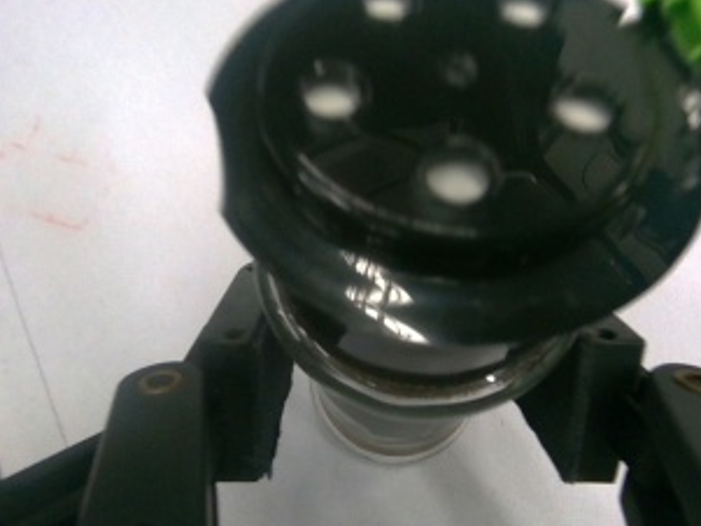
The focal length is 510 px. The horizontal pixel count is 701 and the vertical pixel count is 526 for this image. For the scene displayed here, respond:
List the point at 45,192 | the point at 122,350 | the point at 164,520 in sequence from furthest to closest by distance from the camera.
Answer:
the point at 45,192, the point at 122,350, the point at 164,520

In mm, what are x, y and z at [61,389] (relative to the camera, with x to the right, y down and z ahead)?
(-77, 34, 135)

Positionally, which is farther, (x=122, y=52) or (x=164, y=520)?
(x=122, y=52)

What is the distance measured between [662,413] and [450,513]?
72 mm

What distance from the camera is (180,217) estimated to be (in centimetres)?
15.7

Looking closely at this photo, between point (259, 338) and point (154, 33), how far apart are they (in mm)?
166

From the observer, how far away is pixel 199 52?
188 millimetres

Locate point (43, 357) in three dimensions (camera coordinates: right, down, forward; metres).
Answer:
(-0.085, 0.026, 0.139)

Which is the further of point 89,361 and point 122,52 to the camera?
point 122,52

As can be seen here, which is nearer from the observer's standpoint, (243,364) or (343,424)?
(243,364)

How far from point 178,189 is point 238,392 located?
0.350 feet

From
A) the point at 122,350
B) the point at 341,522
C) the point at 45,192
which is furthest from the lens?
the point at 45,192

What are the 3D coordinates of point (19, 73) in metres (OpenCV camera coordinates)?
(-0.122, -0.070, 0.186)

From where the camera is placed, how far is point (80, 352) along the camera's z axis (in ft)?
0.456

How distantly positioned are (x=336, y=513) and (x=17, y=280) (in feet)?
0.373

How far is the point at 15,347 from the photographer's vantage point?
0.140m

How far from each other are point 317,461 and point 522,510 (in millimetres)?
50

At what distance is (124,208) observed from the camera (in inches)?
6.26

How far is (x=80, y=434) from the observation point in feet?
0.425

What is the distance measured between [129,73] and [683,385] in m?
0.192

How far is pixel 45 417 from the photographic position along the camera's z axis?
131 mm

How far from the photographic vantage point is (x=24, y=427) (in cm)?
13.1

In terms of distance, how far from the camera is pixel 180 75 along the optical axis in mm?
183
